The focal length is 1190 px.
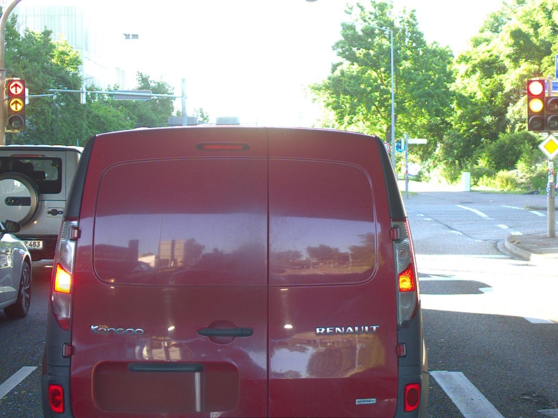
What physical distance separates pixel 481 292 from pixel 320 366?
11.1 m

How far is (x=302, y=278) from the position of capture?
201 inches

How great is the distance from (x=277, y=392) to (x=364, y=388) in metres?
0.37

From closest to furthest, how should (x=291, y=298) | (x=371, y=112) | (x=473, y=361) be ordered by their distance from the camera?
(x=291, y=298) → (x=473, y=361) → (x=371, y=112)

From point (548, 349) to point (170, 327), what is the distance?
6580 millimetres

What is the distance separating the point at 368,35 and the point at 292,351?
68.6 metres

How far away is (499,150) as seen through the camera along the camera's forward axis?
3118 inches

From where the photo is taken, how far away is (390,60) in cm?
7095

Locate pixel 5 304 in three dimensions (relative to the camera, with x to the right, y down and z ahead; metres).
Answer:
(-2.63, 0.91, 11.51)

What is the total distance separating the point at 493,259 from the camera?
22.0 meters

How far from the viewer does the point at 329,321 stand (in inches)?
200

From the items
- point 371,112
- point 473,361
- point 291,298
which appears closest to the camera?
point 291,298

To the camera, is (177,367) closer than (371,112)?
Yes

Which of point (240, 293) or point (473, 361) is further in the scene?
point (473, 361)

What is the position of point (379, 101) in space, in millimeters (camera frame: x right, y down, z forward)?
(6136, -6527, 72948)

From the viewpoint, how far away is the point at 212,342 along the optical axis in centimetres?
503

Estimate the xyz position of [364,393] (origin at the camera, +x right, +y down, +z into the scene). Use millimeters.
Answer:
(365, 784, 5094)

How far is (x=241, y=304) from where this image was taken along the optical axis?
16.8 feet

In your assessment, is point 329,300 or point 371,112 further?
point 371,112

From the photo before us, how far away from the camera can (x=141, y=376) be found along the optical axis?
507cm

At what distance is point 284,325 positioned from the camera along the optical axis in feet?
16.6

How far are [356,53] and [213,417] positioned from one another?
69417 mm

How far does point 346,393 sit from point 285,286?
0.52 metres
